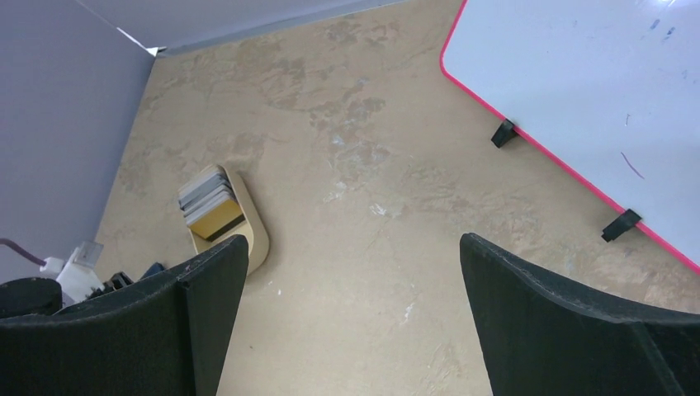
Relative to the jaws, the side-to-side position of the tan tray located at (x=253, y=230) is 143 mm left.
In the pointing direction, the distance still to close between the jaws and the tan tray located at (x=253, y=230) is 204 mm.
